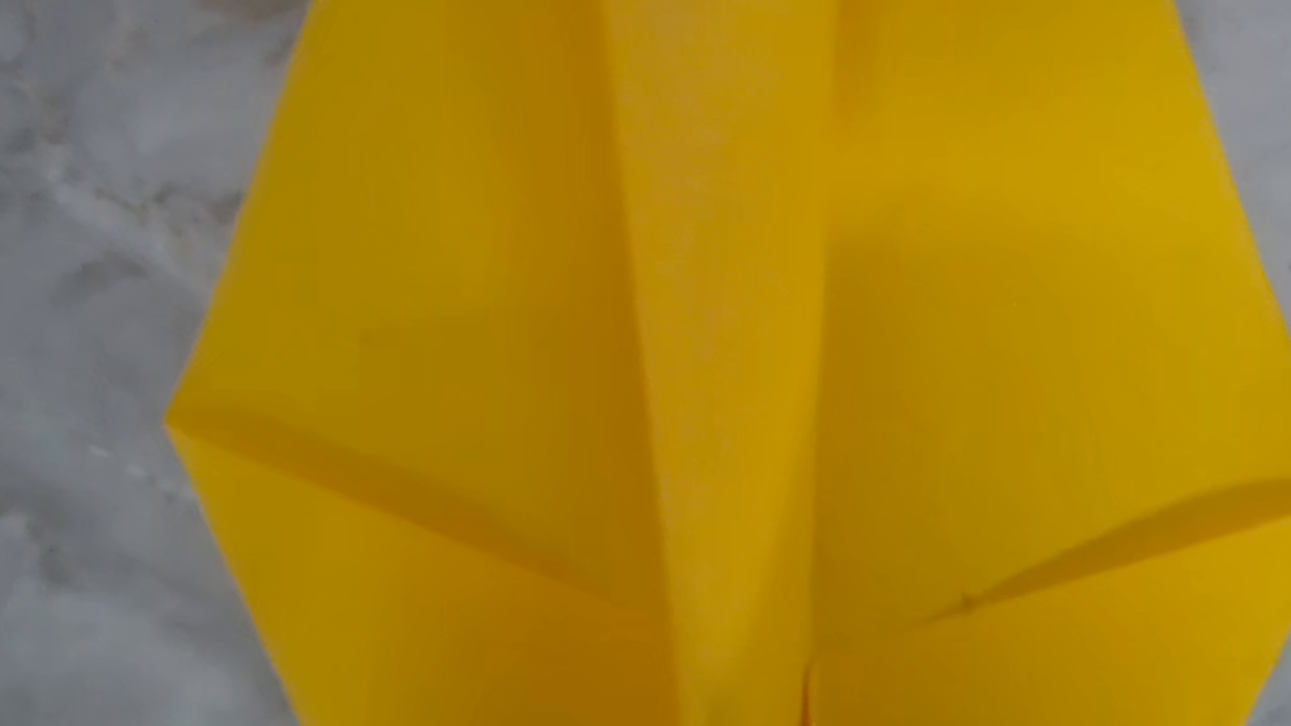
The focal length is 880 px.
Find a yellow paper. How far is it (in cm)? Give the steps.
Location: (756, 442)
Opposite edges: (231, 563), (1235, 198)
Size in pixels = sqrt((1235 - 231)**2 + (563 - 198)**2) = 1068 px
Physical size ~ 11.5 cm
Distance from the camera = focal length * physical size / size in pixels = 880 * 11.5 / 1068 = 9.5 cm
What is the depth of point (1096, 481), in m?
0.091
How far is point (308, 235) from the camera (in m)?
0.098
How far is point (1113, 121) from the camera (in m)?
0.092
